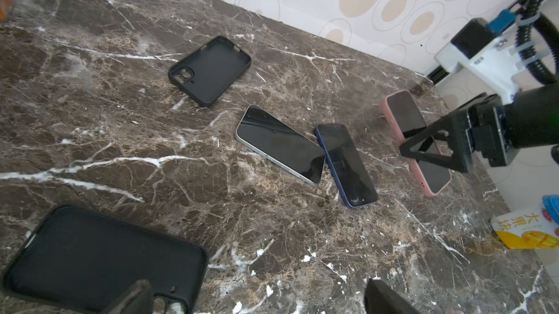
If you extend the line from the blue-edged phone near <356, 189> through the grey-edged phone near <263, 133> beyond the grey-edged phone near <263, 133>, does it keep heading right or left horizontally?
Left.

Which edge of the photo, right or left, is the pink phone case near <393, 120> farther from?
Left.

If a cover slid in from the right edge of the image, would the grey-edged phone near <263, 133> be hidden before or after the blue-edged phone near <356, 189>?
After.

